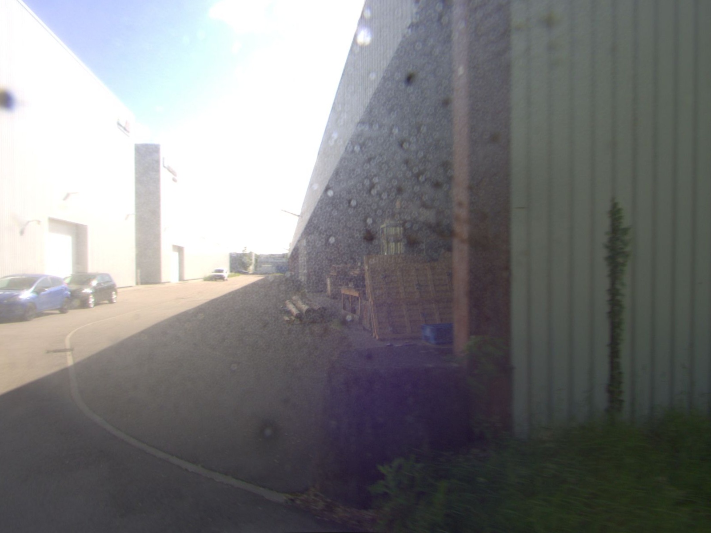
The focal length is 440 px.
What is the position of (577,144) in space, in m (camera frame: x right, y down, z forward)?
(1.74, -0.93, 3.55)

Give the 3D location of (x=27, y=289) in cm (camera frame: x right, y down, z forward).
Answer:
(-1086, 73, 1389)

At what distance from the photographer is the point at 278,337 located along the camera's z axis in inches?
373

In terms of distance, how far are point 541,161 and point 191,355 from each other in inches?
259

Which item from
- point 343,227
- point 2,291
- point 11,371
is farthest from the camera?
point 343,227

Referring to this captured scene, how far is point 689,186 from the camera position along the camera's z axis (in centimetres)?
371

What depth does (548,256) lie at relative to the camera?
349 cm

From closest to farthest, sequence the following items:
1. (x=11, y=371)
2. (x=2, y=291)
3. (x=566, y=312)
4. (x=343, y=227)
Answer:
(x=566, y=312)
(x=11, y=371)
(x=2, y=291)
(x=343, y=227)

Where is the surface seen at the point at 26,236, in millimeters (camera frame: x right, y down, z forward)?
(-16644, -1475, 21239)

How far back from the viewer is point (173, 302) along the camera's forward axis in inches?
867

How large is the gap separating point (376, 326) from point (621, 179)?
18.3ft

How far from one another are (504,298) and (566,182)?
1001 millimetres

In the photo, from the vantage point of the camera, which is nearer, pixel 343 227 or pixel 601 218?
pixel 601 218

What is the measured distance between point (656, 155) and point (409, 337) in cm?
555

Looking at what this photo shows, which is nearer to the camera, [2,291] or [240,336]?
[240,336]

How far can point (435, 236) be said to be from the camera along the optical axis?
1163 centimetres

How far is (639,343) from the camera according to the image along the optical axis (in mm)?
3651

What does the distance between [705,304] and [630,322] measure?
70cm

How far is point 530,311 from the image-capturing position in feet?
11.4

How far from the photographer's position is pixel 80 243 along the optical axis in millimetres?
28249

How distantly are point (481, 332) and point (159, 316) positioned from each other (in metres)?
13.3

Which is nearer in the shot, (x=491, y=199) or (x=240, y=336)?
(x=491, y=199)

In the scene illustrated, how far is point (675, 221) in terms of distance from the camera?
368 centimetres
